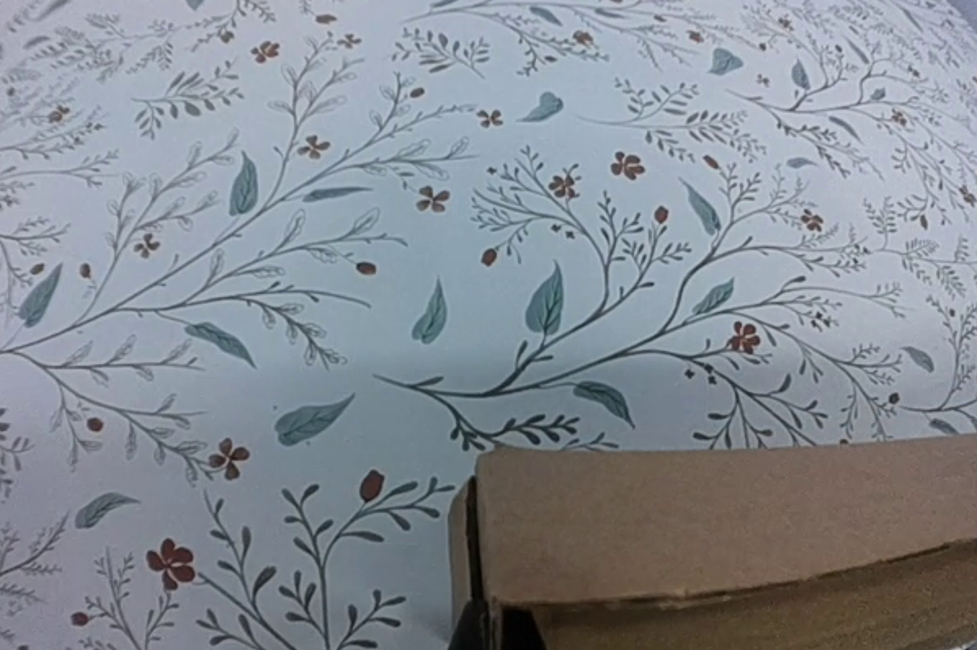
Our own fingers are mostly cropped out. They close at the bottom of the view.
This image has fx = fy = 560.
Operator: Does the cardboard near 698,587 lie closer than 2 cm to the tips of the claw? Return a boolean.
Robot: False
